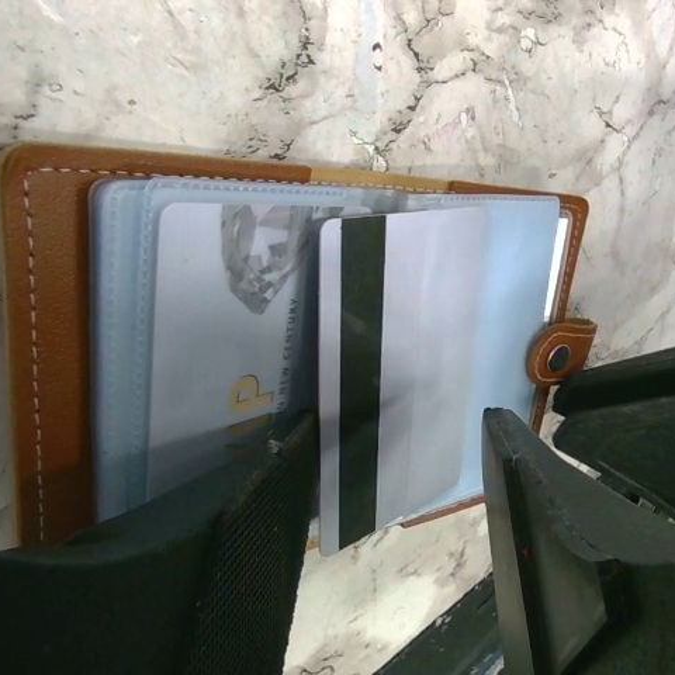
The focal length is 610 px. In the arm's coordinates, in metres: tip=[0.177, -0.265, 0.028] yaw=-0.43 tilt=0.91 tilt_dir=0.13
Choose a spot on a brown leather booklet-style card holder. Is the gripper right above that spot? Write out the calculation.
Brown leather booklet-style card holder: at (48, 175)
Spot straight below the gripper: (379, 410)
Gap right in the image ≈ -0.059 m
Gap up in the image ≈ 0.066 m
Image right, in the arm's axes = (cos(yaw), sin(yaw)) = (cos(-0.43), sin(-0.43)) = (0.909, -0.417)
Image up, in the arm's axes = (-sin(yaw), cos(yaw)) = (0.417, 0.909)
Move = gap right × image right + gap up × image up = -0.059 × (0.909, -0.417) + 0.066 × (0.417, 0.909) = (-0.026, 0.085) m
New position = tip + move = (0.177, -0.265) + (-0.026, 0.085) = (0.151, -0.180) m
Length of the move = √((-0.026)² + 0.085²) = 0.089 m
Lined up (within 0.02 m)? 0.089 ≥ 0.02, so no
